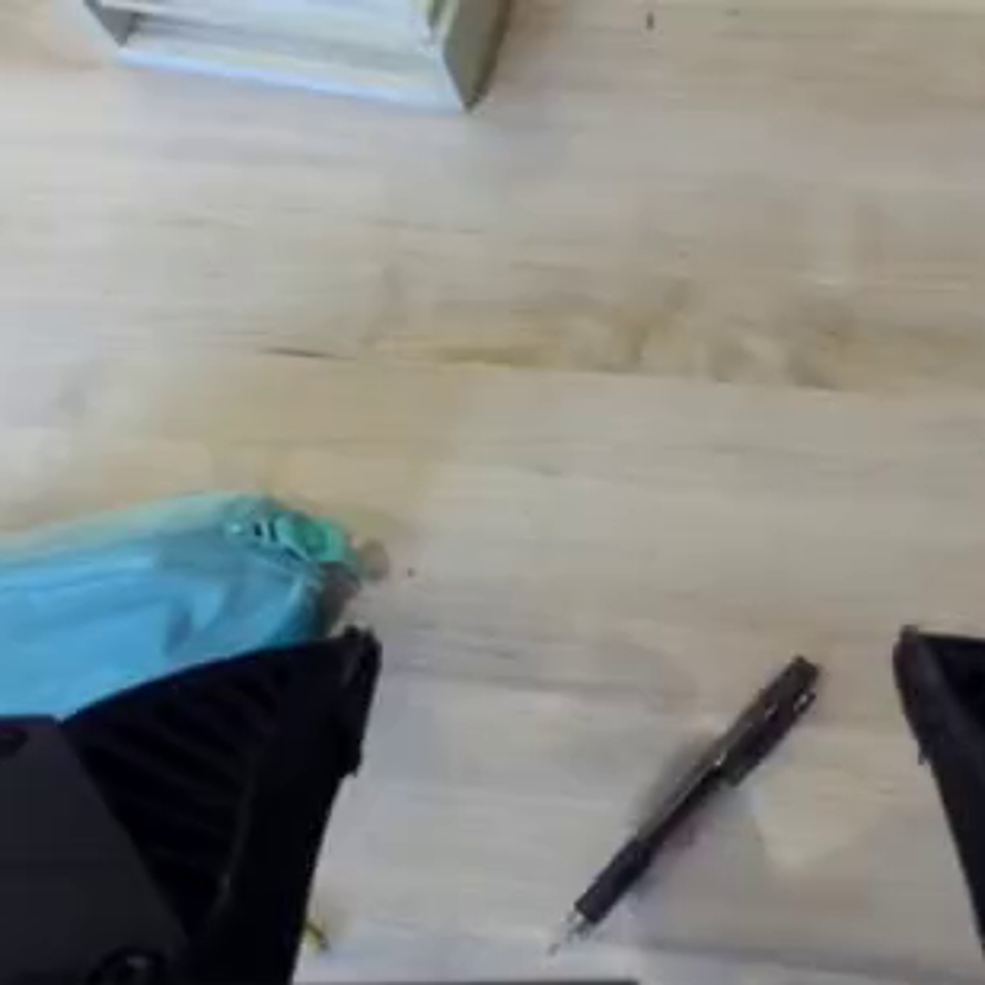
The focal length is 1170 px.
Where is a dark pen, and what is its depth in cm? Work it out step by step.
Pixel: (690, 795)
Edge pixels: (552, 950), (815, 669)
Apparent span = √((815 − 552)² + (950 − 669)²) = 385 px
Real span ≈ 14.8 cm
Depth = focal length × real span / apparent span = 1170 × 14.8 / 385 = 45.0 cm
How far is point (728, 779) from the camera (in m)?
0.45
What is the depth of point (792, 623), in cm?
46.1
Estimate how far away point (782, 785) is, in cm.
44.8
